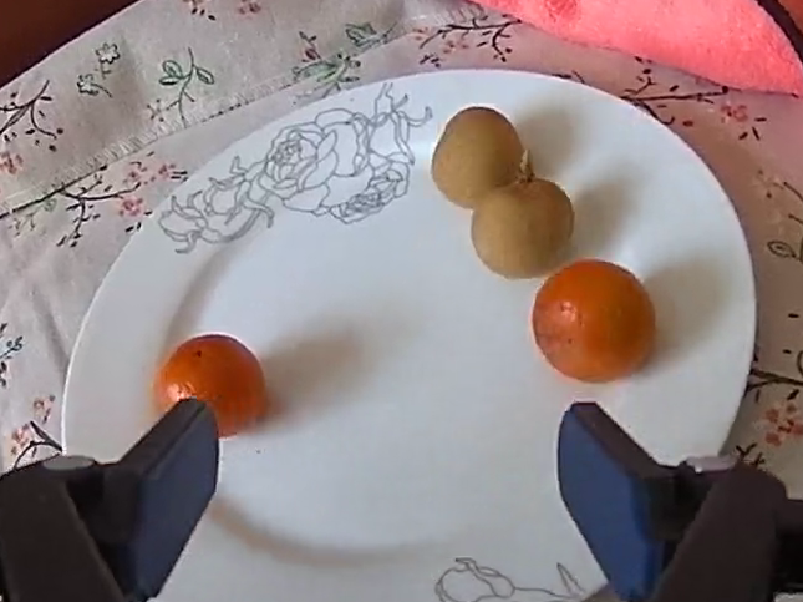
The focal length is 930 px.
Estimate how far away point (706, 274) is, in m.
0.234
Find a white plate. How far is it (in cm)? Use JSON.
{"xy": [385, 526], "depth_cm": 22.4}
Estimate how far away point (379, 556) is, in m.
0.216
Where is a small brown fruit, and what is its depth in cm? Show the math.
Location: (523, 222)
Opposite edges: (472, 228), (572, 228)
Apparent span = 572 - 472 = 100 px
Real span ≈ 2.8 cm
Depth = focal length · real span / apparent span = 930 · 2.8 / 100 = 26.0 cm
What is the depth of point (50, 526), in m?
0.081
